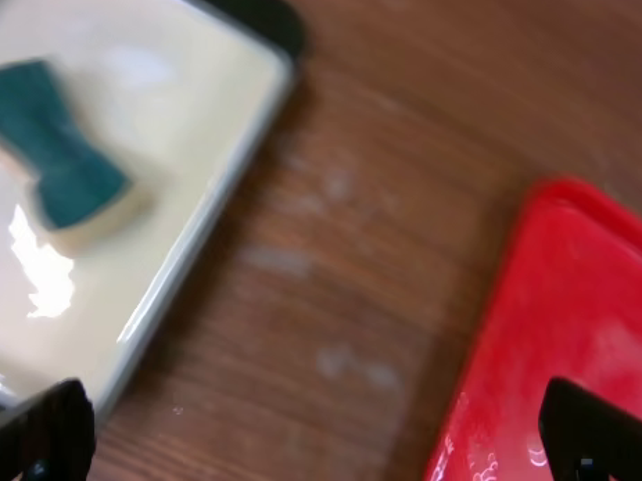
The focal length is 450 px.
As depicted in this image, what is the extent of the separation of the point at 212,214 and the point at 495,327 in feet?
0.648

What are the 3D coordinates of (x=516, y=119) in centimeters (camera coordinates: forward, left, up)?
(34.8, -15.1, 9.3)

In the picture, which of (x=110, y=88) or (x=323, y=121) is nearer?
(x=110, y=88)

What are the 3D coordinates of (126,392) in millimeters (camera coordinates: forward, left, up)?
(230, 100, -79)

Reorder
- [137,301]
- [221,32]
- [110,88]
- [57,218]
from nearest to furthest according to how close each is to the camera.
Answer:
1. [57,218]
2. [137,301]
3. [110,88]
4. [221,32]

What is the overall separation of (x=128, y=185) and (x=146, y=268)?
0.047 m

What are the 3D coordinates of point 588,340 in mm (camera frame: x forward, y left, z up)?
(319, -190, -71)

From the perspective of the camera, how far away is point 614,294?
335 millimetres

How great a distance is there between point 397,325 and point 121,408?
0.163 m

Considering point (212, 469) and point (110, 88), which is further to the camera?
point (110, 88)

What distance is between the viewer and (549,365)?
305mm

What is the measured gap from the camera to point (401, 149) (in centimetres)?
31.2

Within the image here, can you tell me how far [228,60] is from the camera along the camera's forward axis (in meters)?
0.285

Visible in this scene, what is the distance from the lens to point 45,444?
0.079 m

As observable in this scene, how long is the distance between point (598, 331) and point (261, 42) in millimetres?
310

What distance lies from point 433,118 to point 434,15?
0.089m

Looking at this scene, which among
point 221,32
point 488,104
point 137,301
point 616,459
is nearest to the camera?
point 616,459

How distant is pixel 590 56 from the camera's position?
0.388 m

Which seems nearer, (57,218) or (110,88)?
(57,218)

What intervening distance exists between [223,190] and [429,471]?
207mm

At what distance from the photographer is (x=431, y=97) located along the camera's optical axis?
0.330 meters

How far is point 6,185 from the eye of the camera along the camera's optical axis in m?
0.233

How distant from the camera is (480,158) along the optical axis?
1.081 feet
